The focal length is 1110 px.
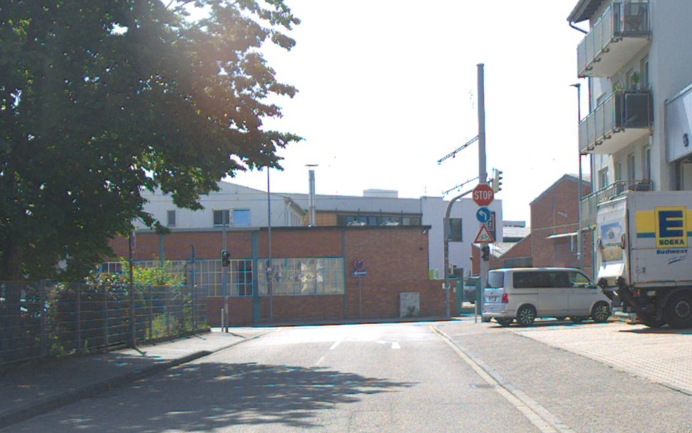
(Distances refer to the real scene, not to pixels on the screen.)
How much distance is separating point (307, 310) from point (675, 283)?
35340mm

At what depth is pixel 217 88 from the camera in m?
23.9

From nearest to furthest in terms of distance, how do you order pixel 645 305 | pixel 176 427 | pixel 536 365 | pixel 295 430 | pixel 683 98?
pixel 295 430, pixel 176 427, pixel 536 365, pixel 645 305, pixel 683 98

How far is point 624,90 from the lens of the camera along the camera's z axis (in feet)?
115

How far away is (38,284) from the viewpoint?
22.7m

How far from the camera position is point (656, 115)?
114ft

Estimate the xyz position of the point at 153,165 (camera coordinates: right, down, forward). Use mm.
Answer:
(-4418, -1098, 25956)

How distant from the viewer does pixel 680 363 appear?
18.3 metres

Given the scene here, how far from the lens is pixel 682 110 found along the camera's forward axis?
32.3 metres

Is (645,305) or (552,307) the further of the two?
(552,307)

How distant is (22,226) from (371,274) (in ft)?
145

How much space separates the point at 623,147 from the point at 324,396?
26.2 m

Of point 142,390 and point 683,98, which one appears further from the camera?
point 683,98

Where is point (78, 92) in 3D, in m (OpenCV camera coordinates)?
(-5.19, -2.28, 22.19)

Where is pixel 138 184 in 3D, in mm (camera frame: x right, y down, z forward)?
(-4763, -692, 25989)

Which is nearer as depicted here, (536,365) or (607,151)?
(536,365)

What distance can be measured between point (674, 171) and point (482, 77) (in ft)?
39.1

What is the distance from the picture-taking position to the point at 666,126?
34102mm

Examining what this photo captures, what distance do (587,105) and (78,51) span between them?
26.7 meters

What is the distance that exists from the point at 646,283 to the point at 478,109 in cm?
1571

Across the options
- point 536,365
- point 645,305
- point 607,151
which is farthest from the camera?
point 607,151

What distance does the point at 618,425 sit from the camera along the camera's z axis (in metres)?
11.5

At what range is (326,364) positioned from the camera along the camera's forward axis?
888 inches
